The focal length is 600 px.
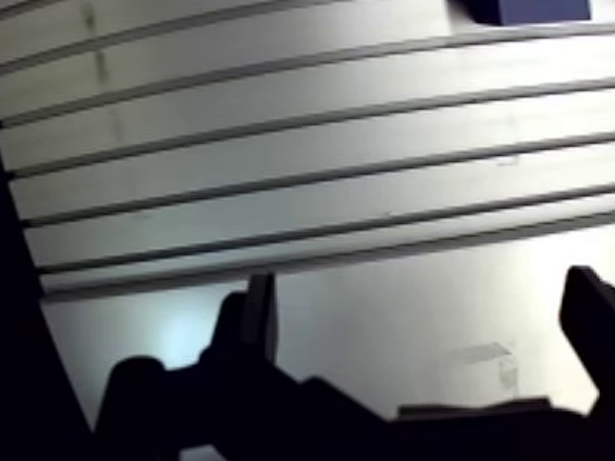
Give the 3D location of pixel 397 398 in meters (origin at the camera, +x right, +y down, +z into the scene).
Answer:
(0.090, 0.169, 0.577)

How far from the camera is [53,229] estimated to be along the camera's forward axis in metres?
0.531

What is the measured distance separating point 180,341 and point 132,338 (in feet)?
0.158

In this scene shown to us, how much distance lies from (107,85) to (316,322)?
11.18 inches

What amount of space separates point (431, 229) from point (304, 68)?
0.594 ft

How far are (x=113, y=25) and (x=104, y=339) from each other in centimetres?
29.8

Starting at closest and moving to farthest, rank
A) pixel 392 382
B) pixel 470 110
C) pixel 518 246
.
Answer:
pixel 470 110 < pixel 518 246 < pixel 392 382

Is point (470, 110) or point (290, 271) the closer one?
point (470, 110)

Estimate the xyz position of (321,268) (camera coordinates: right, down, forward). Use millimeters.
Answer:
(12, 34, 527)

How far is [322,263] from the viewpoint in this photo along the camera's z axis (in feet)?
1.739

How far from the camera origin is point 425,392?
0.574 meters

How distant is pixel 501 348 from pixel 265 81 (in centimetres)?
33.8

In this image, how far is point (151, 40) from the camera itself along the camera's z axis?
46.8 centimetres

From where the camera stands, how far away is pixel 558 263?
1.722 ft

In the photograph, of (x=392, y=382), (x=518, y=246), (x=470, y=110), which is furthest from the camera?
(x=392, y=382)

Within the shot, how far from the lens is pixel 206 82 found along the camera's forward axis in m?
0.484

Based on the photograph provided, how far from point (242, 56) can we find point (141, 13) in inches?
3.71

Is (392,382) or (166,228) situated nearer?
(166,228)

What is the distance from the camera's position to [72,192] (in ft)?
1.698

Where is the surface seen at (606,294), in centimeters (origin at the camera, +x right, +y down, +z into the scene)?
(7.9, 1.7, 14.2)

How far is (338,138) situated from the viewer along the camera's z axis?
19.57 inches

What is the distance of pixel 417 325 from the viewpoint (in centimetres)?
54.7
